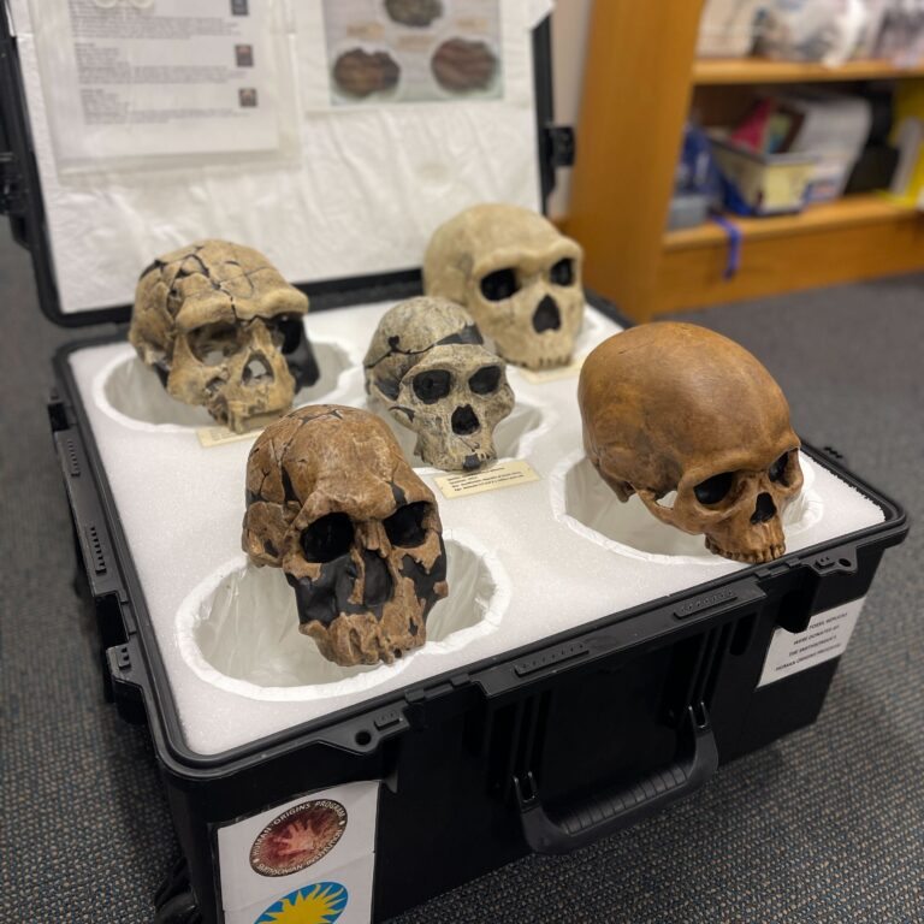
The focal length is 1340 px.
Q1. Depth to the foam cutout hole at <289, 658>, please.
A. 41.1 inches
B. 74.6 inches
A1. A

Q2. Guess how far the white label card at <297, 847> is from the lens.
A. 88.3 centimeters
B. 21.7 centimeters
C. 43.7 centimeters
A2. A

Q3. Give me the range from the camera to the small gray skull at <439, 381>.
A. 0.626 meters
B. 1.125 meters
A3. B

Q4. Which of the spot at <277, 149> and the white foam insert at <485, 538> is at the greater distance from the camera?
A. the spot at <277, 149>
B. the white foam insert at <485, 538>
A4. A

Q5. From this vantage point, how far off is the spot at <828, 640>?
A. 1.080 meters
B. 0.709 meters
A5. A

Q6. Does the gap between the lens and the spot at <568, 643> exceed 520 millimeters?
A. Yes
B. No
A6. A

